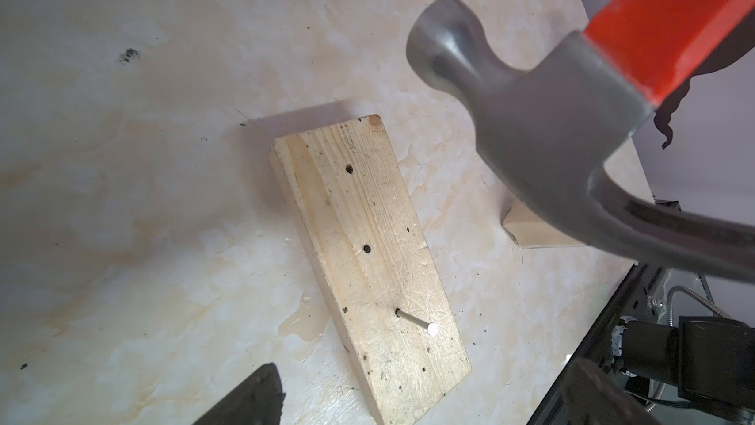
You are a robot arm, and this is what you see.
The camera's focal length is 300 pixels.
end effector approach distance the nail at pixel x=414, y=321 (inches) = 3.5
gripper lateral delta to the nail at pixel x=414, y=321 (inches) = left 0.2
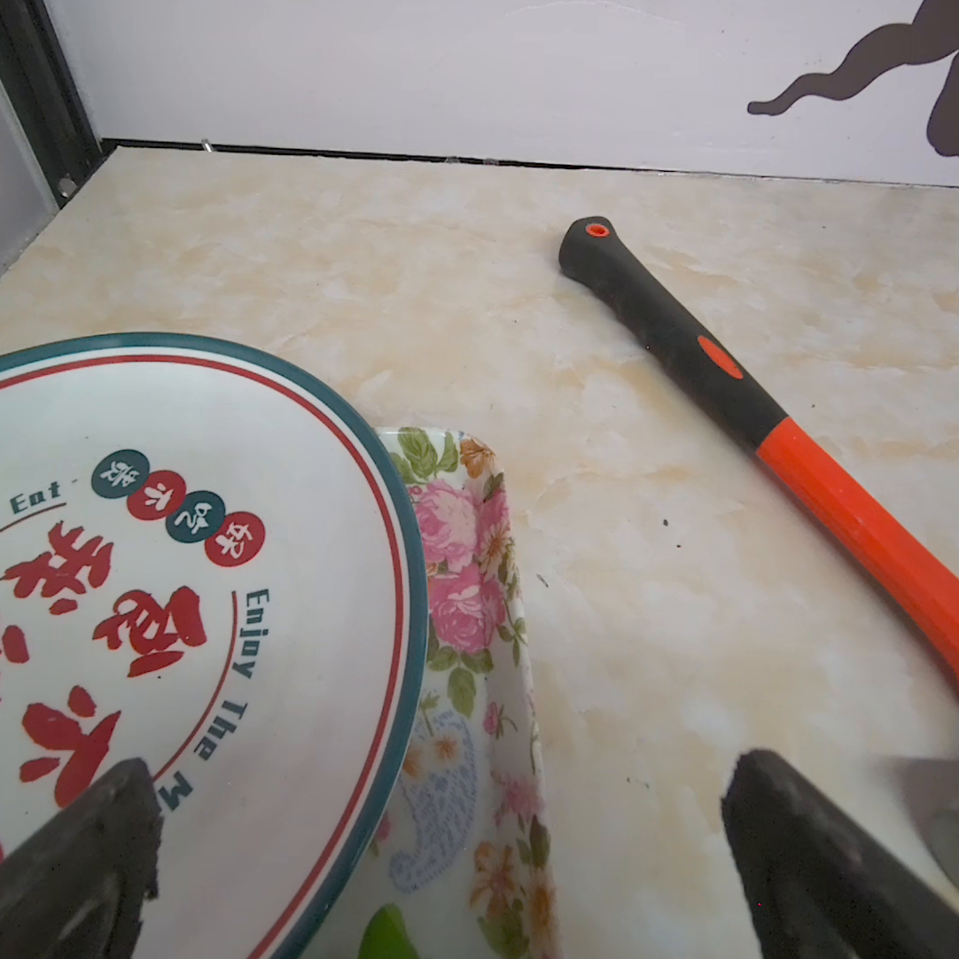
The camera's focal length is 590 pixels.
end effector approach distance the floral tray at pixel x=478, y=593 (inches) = 3.3
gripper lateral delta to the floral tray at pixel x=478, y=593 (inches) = right 0.5
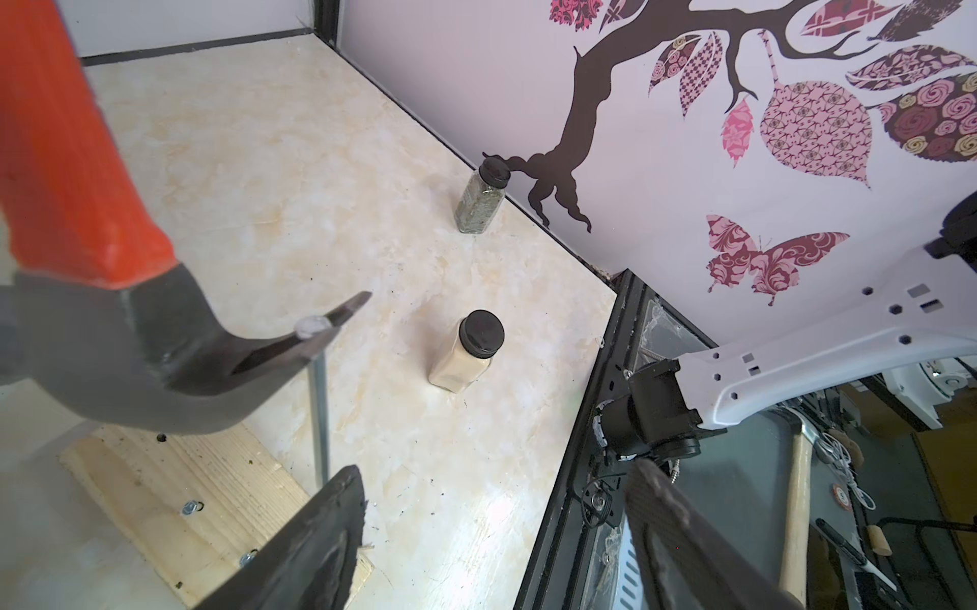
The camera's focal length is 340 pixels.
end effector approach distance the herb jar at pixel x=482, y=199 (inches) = 16.4
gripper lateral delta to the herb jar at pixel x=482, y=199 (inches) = left 0.5
